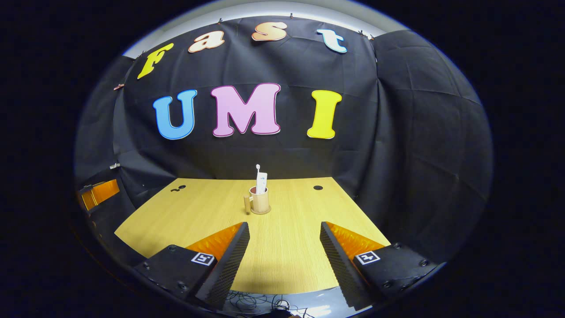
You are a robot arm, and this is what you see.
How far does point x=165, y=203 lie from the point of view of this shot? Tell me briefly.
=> Roughly 52.2 centimetres.
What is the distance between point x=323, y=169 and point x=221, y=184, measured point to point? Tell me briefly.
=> Best guess: 64.5 centimetres.
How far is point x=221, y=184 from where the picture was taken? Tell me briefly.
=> Looks like 80.5 centimetres.
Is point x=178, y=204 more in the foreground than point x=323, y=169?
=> Yes
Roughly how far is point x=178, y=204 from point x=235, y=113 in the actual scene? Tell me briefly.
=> Roughly 60.9 centimetres.
